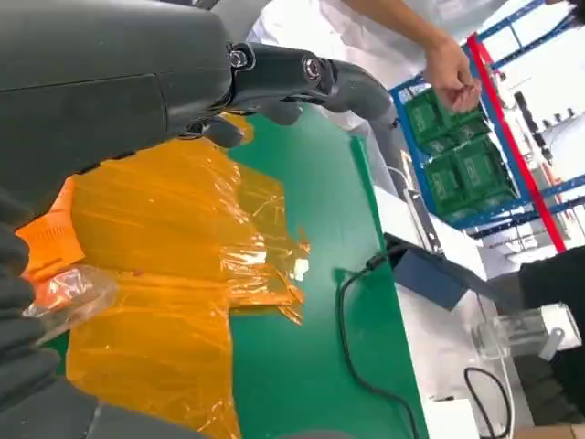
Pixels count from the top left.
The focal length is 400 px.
Question: Camera distance of the point at (569,292)? A rough figure will do.
Answer: 36 in

Question: Is the point at (79,283) or is the point at (571,365) the farther one from the camera?
Answer: the point at (571,365)

Question: Distance of the point at (47,273) from the lens? A rough figure will do.
Answer: 7 in

Question: For this photo, is the point at (304,126) or the point at (48,311) closer to the camera?
Answer: the point at (48,311)

Question: The point at (42,281) is less than 3 in from camera, true?
Answer: no

